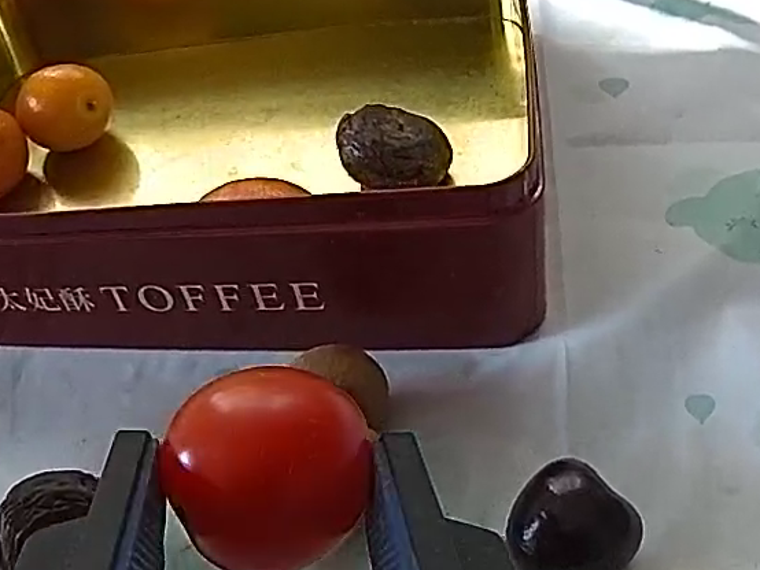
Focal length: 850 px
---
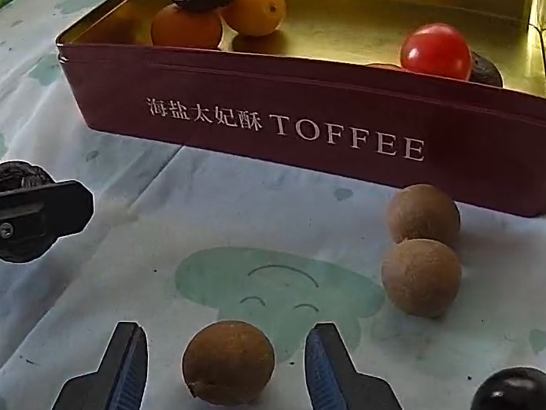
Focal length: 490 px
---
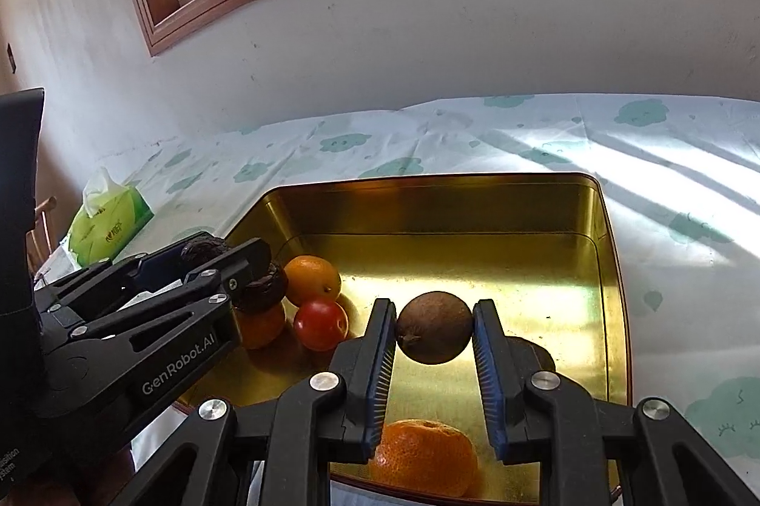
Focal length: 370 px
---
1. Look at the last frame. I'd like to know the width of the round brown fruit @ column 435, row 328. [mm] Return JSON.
{"estimate_mm": 24}
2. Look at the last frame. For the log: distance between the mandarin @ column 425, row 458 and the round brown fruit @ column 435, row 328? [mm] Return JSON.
{"estimate_mm": 50}
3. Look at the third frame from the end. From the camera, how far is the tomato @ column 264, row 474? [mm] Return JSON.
{"estimate_mm": 109}
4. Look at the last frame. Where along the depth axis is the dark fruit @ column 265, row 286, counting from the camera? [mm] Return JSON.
{"estimate_mm": 190}
